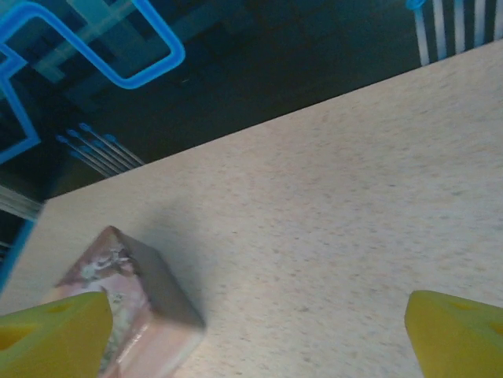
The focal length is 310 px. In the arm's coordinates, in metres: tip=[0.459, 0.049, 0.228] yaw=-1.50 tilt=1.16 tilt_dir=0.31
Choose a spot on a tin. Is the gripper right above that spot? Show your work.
Tin: pixel (118, 303)
Going straight down, the gripper lands at: (384, 376)
Gap right in the picture ≈ -0.239 m
Gap up in the picture ≈ 0.071 m
Picture right, in the arm's axes = (cos(yaw), sin(yaw)) = (cos(-1.50), sin(-1.50)) = (0.071, -0.997)
Picture up, in the arm's axes = (-sin(yaw), cos(yaw)) = (0.997, 0.071)
Move = gap right × picture right + gap up × picture up = -0.239 × (0.071, -0.997) + 0.071 × (0.997, 0.071) = (0.054, 0.243) m
Goal = tip + move = (0.459, 0.049) + (0.054, 0.243) = (0.513, 0.292) m
Distance to move = √(0.054² + 0.243²) = 0.249 m
Lined up (within 0.02 m)? 0.249 ≥ 0.02, so no
